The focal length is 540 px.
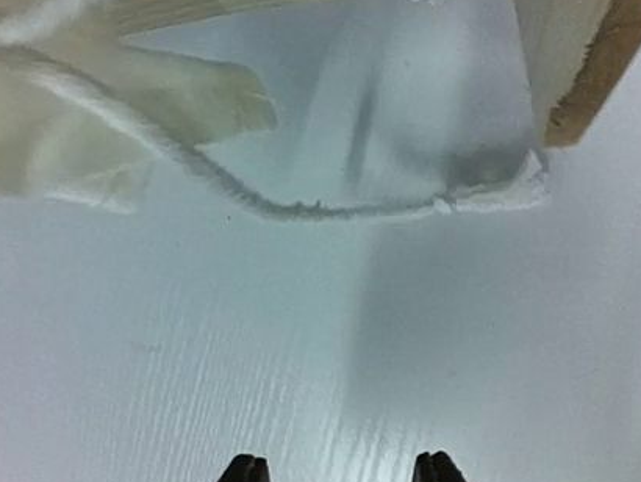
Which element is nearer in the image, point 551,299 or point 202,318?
point 551,299

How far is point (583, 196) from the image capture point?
0.189 meters

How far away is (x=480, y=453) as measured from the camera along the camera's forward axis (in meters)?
0.189

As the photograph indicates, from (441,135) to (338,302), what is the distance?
0.253 ft

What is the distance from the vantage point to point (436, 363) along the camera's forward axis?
197 millimetres

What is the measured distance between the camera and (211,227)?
0.733ft

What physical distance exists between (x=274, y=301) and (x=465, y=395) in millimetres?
83

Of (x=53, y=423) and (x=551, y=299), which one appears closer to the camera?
(x=551, y=299)

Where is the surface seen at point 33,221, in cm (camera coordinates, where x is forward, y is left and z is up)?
(24.8, 14.6, 0.8)

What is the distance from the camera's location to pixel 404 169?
8.15 inches

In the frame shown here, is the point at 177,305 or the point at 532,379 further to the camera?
the point at 177,305

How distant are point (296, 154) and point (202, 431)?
0.123m

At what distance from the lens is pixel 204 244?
224mm

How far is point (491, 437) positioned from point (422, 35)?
0.164 meters

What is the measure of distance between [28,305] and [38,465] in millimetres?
83

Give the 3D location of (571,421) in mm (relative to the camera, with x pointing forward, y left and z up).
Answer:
(182, -95, -70)

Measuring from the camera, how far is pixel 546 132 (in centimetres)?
17.9

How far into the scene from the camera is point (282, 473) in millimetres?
207

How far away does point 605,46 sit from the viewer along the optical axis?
0.119 meters

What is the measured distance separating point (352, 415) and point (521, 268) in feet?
0.282

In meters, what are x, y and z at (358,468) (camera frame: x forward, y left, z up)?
(0.200, -0.014, -0.090)
